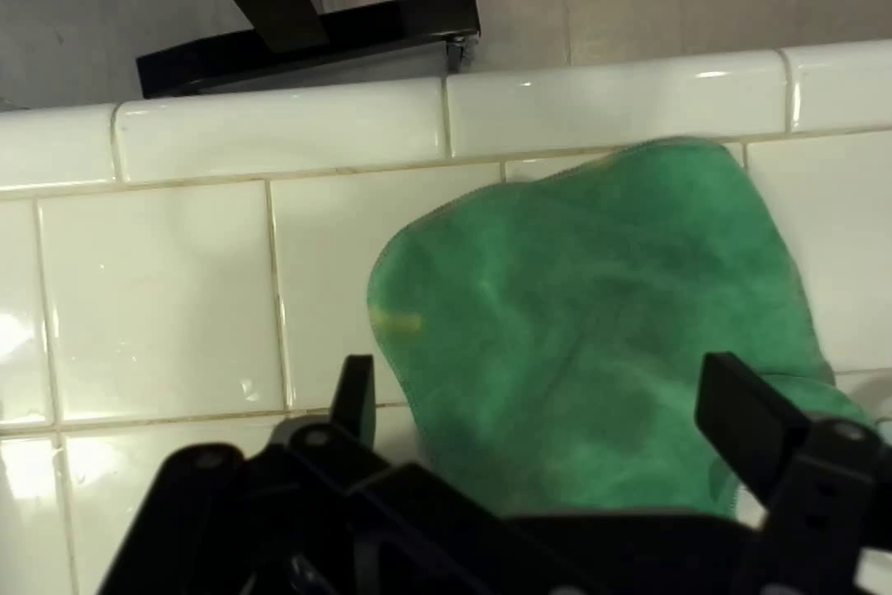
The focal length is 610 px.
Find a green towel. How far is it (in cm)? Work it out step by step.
Position in the image: (559, 290)
Edges: (419, 435), (794, 265)
Apparent size = √((794 − 419)² + (435 − 265)²) = 412 px
True size ≈ 19.2 cm
Distance = focal length × true size ÷ apparent size = 610 × 19.2 ÷ 412 = 28.4 cm
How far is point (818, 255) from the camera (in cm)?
28.7
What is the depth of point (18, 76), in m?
1.254
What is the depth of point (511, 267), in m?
0.277
